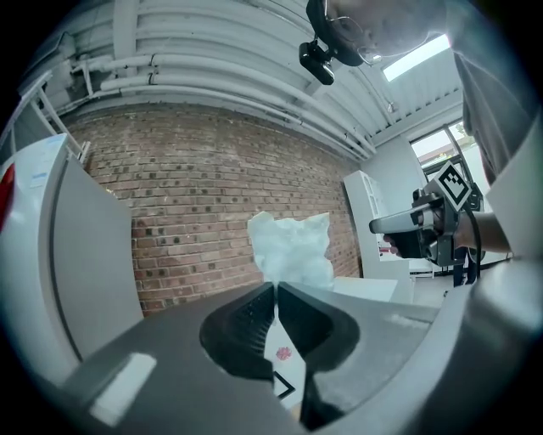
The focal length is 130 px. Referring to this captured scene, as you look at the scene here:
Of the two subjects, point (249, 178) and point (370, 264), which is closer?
point (249, 178)

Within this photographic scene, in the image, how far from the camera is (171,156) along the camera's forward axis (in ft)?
2.22

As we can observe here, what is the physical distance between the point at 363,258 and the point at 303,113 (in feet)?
5.99

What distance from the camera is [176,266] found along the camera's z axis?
0.59m

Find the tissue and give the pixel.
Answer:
(291,247)

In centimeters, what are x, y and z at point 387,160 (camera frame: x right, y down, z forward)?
(218.8, -113.7, 186.1)

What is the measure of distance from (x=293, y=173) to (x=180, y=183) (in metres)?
0.95

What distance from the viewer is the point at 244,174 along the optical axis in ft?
3.03

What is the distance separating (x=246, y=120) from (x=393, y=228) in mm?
1404

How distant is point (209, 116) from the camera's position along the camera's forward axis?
2.845 feet

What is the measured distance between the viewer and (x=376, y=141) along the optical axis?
1.93m

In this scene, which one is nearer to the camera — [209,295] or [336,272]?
[209,295]

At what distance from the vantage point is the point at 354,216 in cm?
146.9

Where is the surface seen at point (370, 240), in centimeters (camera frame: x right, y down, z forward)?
(114.2, 24.9, 130.0)

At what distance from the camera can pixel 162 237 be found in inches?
22.80

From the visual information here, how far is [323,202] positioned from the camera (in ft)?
4.33

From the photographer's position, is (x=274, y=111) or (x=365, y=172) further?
(x=365, y=172)

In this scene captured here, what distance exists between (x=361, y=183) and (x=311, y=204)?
2.526 ft
